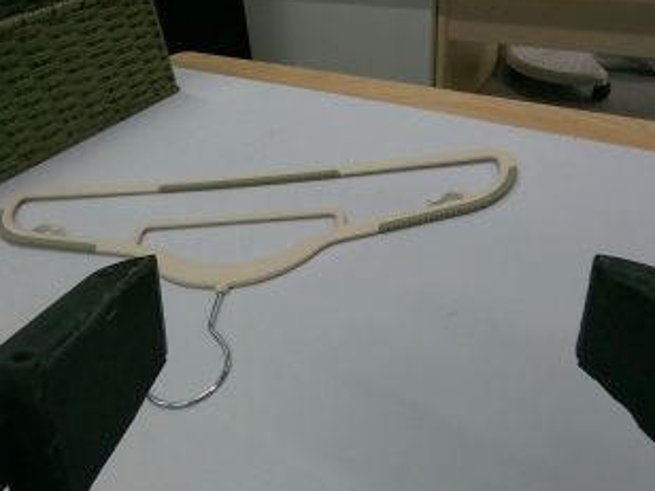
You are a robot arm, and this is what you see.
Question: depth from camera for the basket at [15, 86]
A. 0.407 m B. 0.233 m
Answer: A

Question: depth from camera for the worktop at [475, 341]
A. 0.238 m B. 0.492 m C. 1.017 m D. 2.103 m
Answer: A

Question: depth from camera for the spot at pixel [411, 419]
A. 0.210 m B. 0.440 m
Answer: A

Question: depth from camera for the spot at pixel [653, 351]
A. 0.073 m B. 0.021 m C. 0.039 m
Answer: A

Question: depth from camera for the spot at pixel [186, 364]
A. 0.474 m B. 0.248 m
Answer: B

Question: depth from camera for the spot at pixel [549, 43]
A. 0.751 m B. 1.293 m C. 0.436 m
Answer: B

